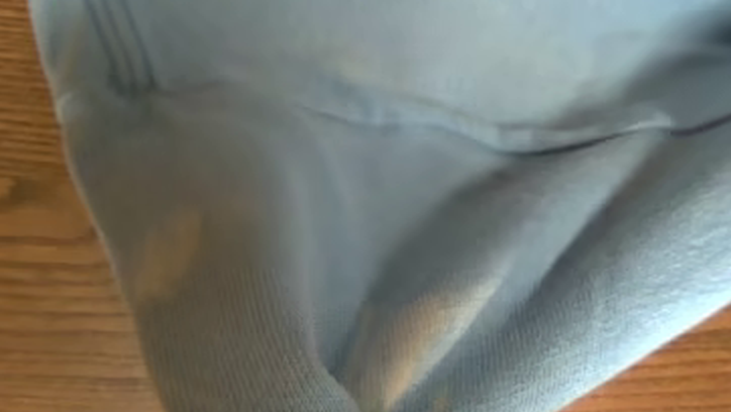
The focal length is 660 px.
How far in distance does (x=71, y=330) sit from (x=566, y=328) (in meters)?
0.183

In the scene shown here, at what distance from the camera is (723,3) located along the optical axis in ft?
0.727

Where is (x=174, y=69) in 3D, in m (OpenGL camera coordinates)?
(-0.061, 0.043, -0.210)

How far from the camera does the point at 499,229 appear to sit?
224 mm

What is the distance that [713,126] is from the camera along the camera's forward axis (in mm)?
227

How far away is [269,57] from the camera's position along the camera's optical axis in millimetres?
212

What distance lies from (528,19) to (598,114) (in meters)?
0.042

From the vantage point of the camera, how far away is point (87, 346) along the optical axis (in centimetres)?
24.6

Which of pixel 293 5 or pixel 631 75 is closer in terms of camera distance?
pixel 293 5

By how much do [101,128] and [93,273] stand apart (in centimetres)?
5.8

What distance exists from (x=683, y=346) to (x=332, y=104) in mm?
173

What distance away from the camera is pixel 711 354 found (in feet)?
0.876

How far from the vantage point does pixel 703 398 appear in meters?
0.275

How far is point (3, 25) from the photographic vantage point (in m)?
0.206

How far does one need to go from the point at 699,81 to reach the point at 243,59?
15.4 centimetres

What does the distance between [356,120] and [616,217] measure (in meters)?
0.095

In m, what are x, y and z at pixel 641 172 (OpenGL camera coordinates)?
(0.094, 0.011, -0.228)

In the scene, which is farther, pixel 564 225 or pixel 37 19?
pixel 564 225

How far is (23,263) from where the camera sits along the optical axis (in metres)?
0.233

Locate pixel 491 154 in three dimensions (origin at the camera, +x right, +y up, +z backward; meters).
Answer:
(0.043, 0.017, -0.227)
